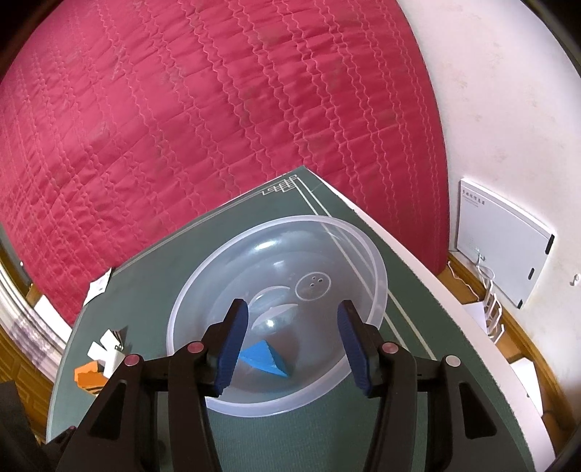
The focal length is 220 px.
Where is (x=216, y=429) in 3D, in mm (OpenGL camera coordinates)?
(-64, -158, -135)

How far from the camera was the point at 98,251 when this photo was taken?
0.496 m

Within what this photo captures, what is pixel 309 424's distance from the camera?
12.3 cm

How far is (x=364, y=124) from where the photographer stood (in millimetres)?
498

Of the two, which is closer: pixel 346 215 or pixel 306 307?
pixel 306 307

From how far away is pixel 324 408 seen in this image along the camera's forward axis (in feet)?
0.428

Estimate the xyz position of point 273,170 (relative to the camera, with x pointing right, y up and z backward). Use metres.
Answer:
(-0.044, 0.183, -0.523)

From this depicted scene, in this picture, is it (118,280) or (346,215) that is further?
(118,280)

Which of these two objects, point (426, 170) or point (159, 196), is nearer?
point (159, 196)

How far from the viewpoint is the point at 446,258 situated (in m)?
0.841

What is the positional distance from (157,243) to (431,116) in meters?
0.888

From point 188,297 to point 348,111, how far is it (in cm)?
53.4

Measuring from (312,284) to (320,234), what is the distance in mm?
61

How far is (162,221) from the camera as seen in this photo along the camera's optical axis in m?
0.517

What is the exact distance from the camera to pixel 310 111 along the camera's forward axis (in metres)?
0.464

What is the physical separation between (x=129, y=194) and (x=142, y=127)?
7.01 inches

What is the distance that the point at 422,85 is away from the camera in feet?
1.484

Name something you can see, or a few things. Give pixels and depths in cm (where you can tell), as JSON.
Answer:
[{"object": "bowl", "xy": [374, 291]}, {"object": "blue block", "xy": [265, 358], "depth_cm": 15.9}]
